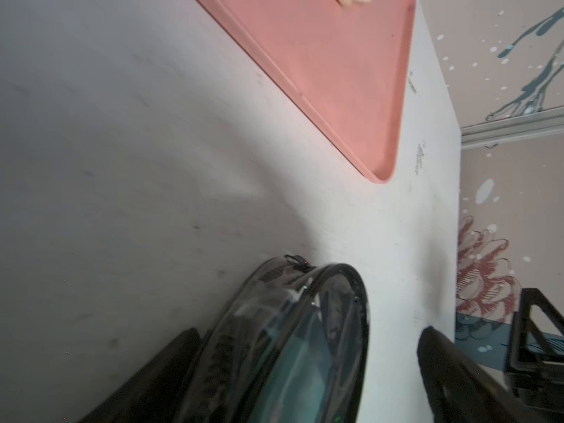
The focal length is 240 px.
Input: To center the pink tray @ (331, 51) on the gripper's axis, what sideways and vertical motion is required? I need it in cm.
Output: right 1.7 centimetres, then up 10.4 centimetres
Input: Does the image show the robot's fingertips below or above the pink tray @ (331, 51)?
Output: below
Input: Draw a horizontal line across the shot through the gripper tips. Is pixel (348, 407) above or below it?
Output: below
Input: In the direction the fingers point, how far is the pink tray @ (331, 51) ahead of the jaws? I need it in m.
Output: 0.135 metres
